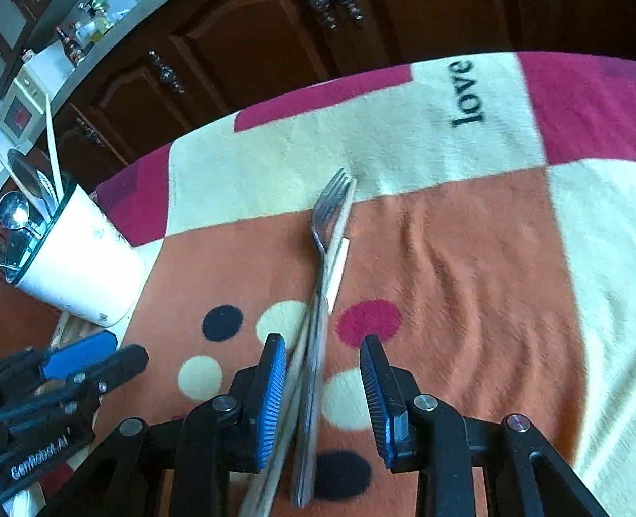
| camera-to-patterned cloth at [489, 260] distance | 0.154 metres. |
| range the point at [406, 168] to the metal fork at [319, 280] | 0.098 metres. |
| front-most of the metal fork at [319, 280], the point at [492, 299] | The point at [492, 299]. |
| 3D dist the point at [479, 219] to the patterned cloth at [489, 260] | 0.029 metres. |
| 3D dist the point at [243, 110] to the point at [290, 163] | 0.081 metres. |
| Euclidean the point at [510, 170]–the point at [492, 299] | 0.090 metres. |
